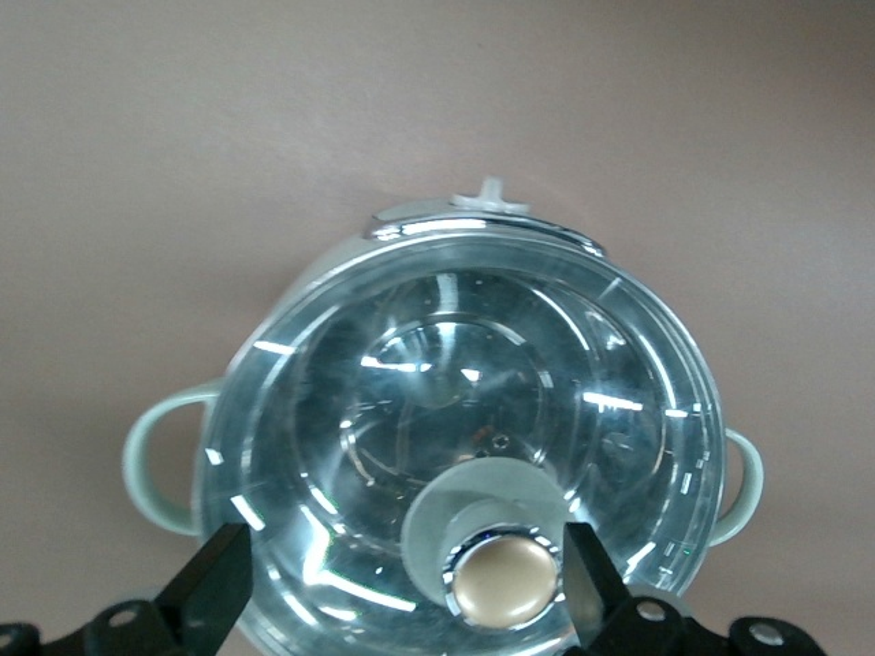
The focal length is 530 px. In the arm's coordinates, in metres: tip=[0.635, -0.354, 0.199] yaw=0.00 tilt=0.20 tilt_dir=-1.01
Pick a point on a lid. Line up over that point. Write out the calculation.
Lid: pixel (417, 365)
Going straight down, the gripper lands at: (397, 401)
Error right in the picture ≈ 0.012 m
Error up in the picture ≈ 0.019 m
Picture right, in the arm's axes = (cos(yaw), sin(yaw)) = (cos(0.00), sin(0.00)) = (1.000, 0.000)
Picture up, in the arm's axes = (-sin(yaw), cos(yaw)) = (0.000, 1.000)
Move = error right × picture right + error up × picture up = 0.012 × (1.000, 0.000) + 0.019 × (0.000, 1.000) = (0.012, 0.019) m
New position = tip + move = (0.635, -0.354) + (0.012, 0.019) = (0.647, -0.335) m
Length of the move = √(0.012² + 0.019²) = 0.022 m
Already lined up (within 0.02 m)? 0.022 ≥ 0.02, so no
